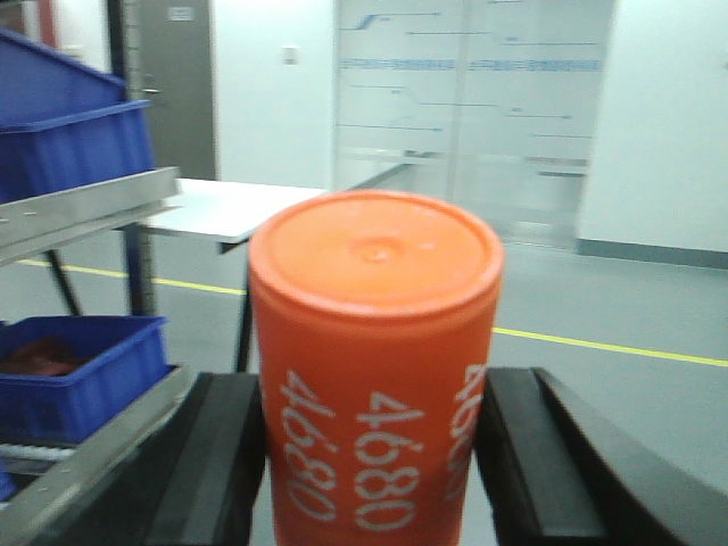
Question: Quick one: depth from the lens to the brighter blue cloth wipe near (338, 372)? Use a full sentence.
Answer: This photo doesn't show any brighter blue cloth wipe.

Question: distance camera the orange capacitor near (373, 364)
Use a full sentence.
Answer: The orange capacitor near (373, 364) appears at a camera distance of 7.9 centimetres.

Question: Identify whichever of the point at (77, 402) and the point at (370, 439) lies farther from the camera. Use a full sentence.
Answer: Given the point at (77, 402) and the point at (370, 439), the farther one from the lens is the point at (77, 402).

